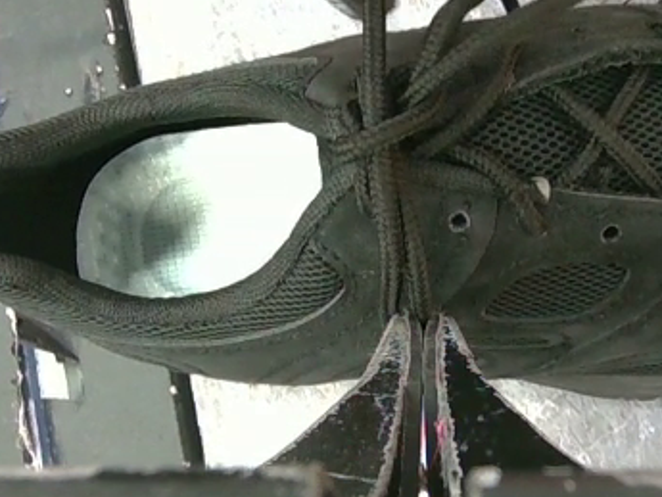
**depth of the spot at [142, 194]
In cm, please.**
22.7 cm

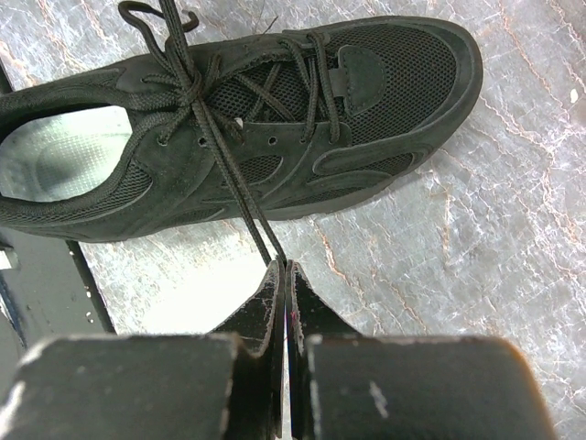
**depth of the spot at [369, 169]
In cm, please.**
19.2 cm

